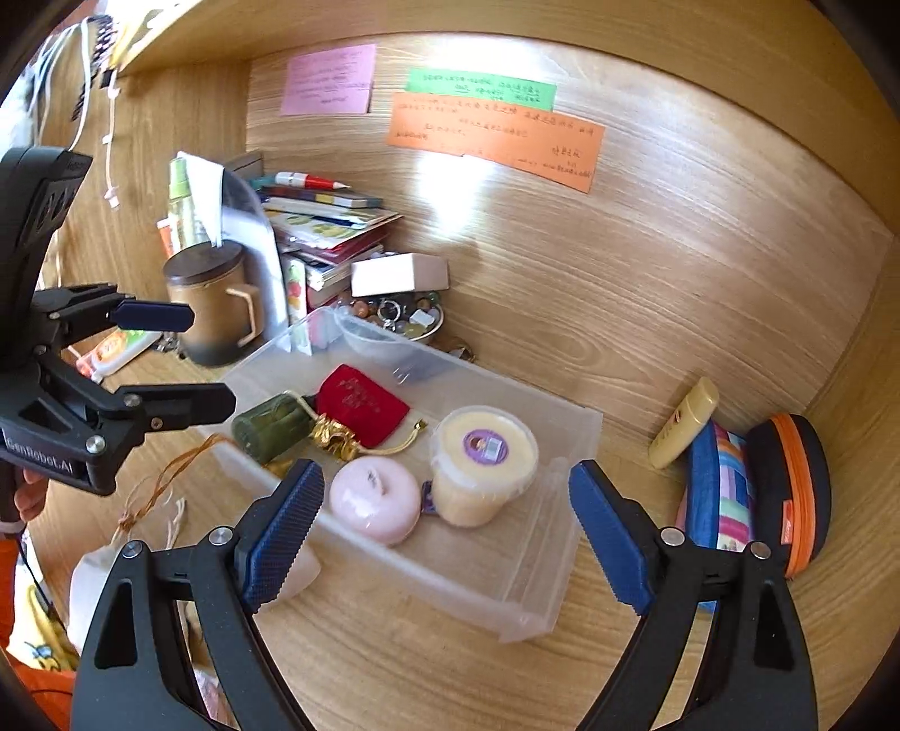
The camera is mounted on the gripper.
Prompt: How far is the red velvet pouch from where the picture was taken?
Response: 11.3 in

Prompt: Would a 6.1 in slot accommodate the red velvet pouch widthwise? Yes or no?
Response: yes

Prompt: What's the camera depth reading for the yellow bottle?
Response: 10.2 in

Prompt: What is the depth value of the frosted round jar located at x=482, y=450?
Response: 8.3 in

